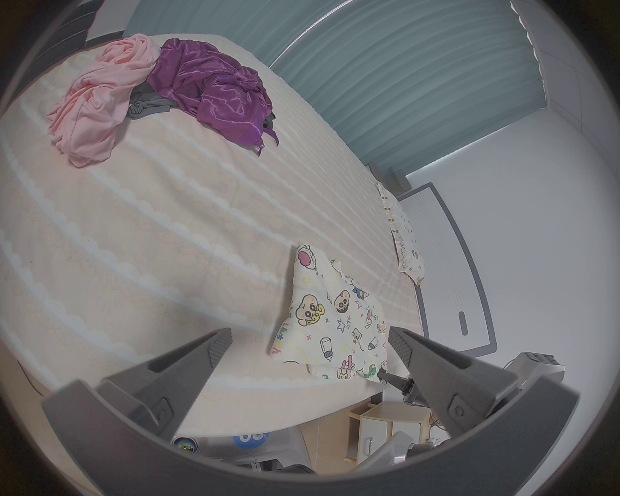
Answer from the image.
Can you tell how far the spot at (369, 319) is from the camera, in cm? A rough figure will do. Around 36 cm
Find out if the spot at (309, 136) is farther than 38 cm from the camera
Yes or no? Yes
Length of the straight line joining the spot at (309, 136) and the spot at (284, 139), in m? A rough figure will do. Around 0.23 m
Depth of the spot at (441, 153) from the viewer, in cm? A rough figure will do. Around 132 cm
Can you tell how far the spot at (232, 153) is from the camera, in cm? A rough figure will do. Around 29 cm
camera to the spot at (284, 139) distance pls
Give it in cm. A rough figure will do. Around 46 cm
